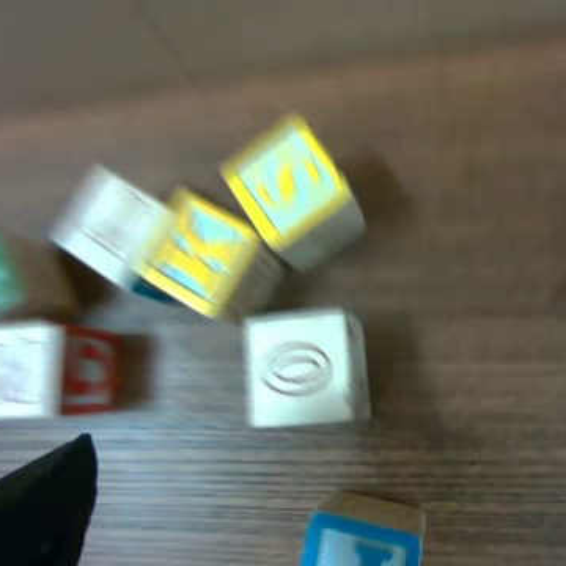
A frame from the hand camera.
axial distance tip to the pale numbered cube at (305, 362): 2.0 in
